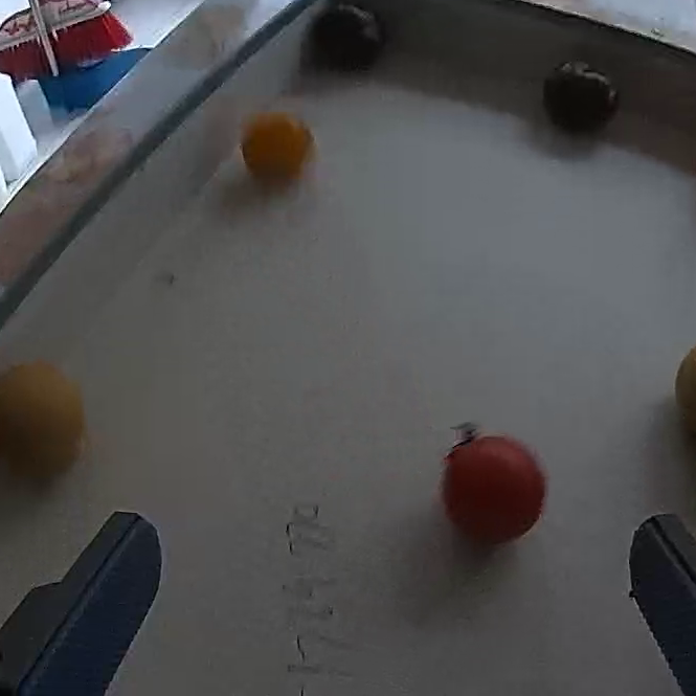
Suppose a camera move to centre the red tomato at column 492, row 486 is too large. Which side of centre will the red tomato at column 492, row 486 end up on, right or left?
left

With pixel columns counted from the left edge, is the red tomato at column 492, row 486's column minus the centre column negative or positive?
positive

